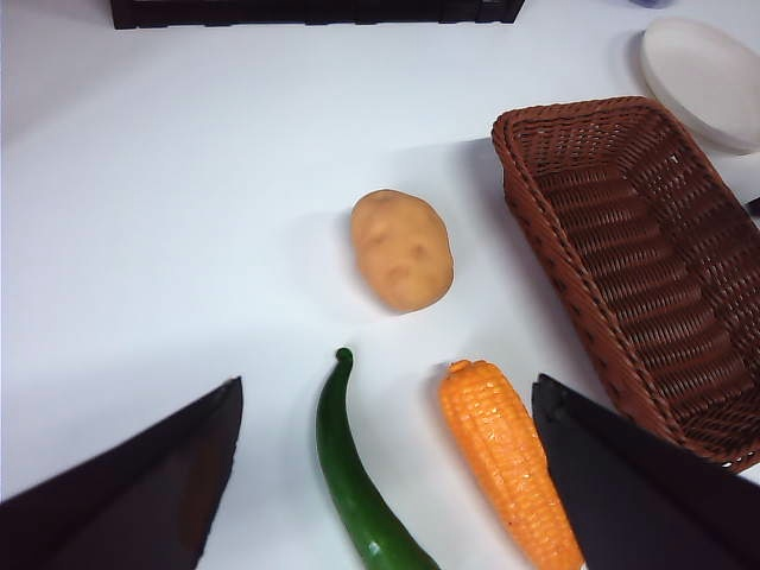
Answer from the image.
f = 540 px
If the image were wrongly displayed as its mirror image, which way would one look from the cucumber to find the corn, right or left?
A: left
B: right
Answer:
A
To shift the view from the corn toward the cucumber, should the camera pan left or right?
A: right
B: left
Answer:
B
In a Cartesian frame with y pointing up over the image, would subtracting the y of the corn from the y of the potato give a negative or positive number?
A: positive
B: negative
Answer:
A
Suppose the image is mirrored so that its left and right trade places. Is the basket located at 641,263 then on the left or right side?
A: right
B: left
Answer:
B
